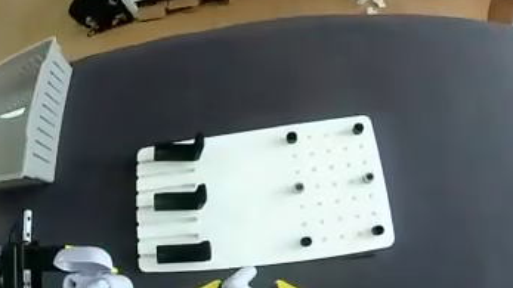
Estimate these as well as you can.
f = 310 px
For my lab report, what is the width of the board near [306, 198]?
around 6.3 inches
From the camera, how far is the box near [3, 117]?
around 18.5 inches
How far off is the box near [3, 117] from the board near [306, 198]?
around 23.6 inches
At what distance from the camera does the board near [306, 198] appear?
around 13.6 inches
